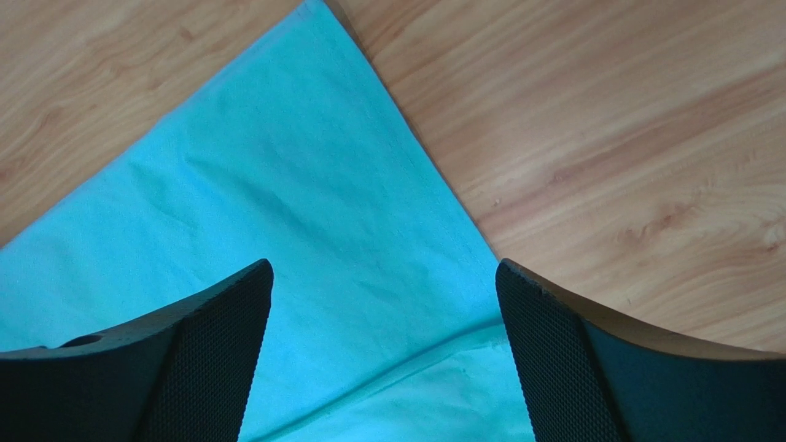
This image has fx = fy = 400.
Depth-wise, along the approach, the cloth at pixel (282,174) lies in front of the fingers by 10.2 centimetres.
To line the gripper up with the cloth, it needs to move 6.8 centimetres to the left.
